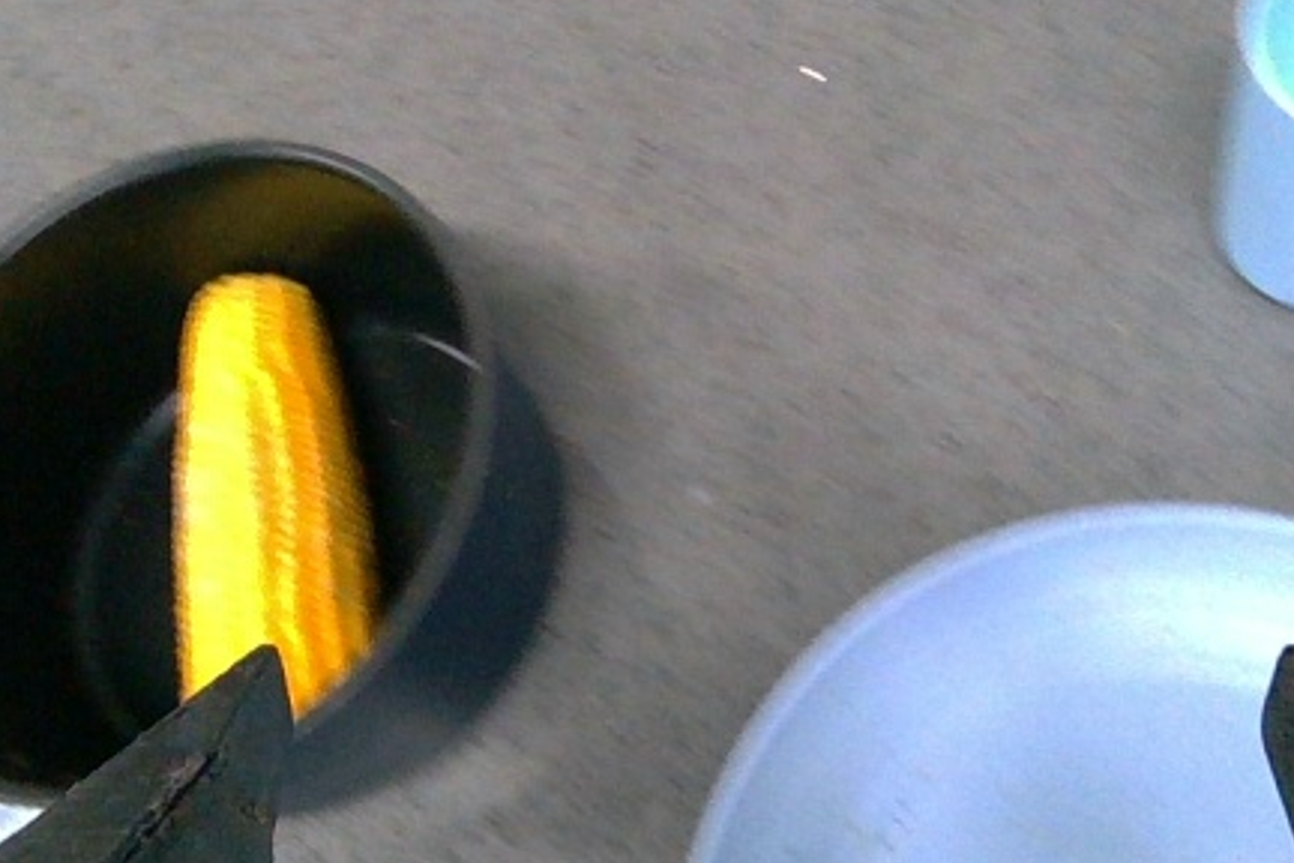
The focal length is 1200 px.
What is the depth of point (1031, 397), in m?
0.33
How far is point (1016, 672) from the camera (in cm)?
29.0
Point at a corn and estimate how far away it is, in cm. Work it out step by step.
Location: (271, 501)
Endpoints: (175, 497), (363, 497)
Apparent size = 363 - 175 = 188 px
Actual size ≈ 4.9 cm
Depth = focal length × actual size / apparent size = 1200 × 4.9 / 188 = 31.3 cm
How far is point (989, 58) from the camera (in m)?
0.38
